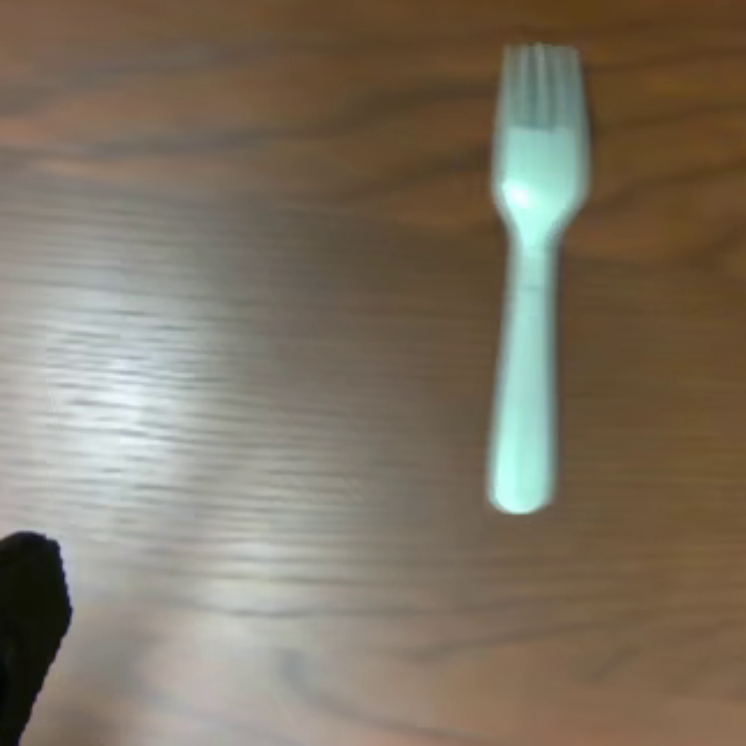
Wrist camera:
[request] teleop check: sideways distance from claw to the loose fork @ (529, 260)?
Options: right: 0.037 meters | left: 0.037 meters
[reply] right: 0.037 meters
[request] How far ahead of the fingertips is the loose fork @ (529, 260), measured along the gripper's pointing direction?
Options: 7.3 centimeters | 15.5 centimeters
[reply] 15.5 centimeters
